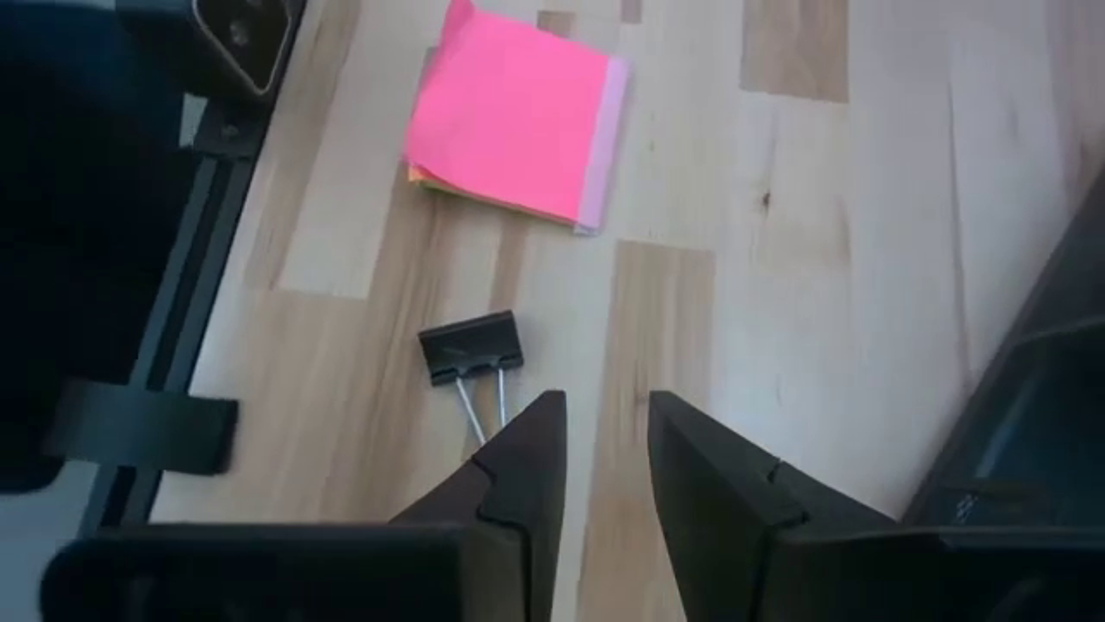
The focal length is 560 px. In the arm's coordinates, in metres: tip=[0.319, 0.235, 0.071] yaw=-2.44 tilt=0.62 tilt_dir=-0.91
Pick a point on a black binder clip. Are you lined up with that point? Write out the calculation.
Black binder clip: pixel (473, 346)
Going straight down, the gripper lands at: (580, 435)
Error right in the image ≈ -0.037 m
Error up in the image ≈ 0.029 m
Image right, in the arm's axes = (cos(yaw), sin(yaw)) = (cos(-2.44), sin(-2.44)) = (-0.764, -0.645)
Image up, in the arm's axes = (-sin(yaw), cos(yaw)) = (0.645, -0.764)
Move = error right × image right + error up × image up = -0.037 × (-0.764, -0.645) + 0.029 × (0.645, -0.764) = (0.047, 0.002) m
Goal = tip + move = (0.319, 0.235) + (0.047, 0.002) = (0.366, 0.237) m
Length of the move = √(0.047² + 0.002²) = 0.047 m
Lined up (within 0.02 m)? 0.047 ≥ 0.02, so no
